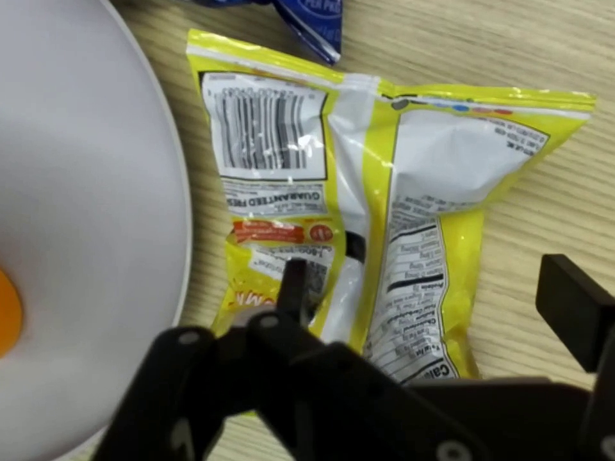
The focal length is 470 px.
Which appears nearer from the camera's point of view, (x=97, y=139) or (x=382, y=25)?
(x=382, y=25)

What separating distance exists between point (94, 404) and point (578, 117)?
0.766 feet

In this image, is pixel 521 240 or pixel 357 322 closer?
pixel 357 322

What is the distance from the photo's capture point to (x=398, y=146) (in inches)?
5.70

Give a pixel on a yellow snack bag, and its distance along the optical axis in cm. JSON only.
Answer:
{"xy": [375, 160], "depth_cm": 14.6}

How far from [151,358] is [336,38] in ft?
0.396

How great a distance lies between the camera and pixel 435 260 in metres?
0.173

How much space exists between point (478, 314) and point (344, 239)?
0.263 ft

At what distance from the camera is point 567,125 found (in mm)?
139

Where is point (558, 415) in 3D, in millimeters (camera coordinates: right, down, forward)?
(47, 34, 84)

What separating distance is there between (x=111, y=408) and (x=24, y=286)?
0.069 m

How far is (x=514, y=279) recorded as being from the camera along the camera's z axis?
0.644ft

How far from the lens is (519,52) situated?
17.8 cm

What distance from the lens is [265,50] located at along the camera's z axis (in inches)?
5.79

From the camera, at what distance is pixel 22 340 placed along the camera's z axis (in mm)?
228

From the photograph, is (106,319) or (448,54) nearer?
(448,54)

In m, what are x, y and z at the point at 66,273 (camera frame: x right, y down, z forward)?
(-0.108, 0.019, 0.219)

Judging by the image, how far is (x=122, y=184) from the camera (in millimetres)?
207
